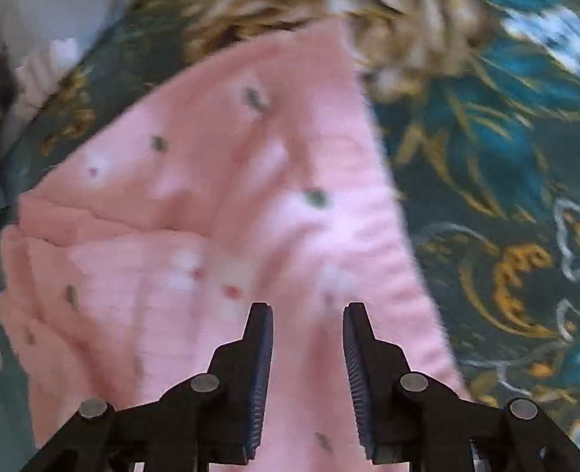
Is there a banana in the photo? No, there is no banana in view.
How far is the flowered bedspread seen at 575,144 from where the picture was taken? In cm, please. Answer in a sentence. Along the camera's viewing axis, the flowered bedspread seen at 575,144 is 18 cm out.
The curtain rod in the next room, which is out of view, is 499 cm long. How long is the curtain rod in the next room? The curtain rod in the next room is 499 cm long.
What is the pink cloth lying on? The pink cloth is lying on a dark green fabric with a floral pattern.
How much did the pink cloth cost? Can't tell from the photo.
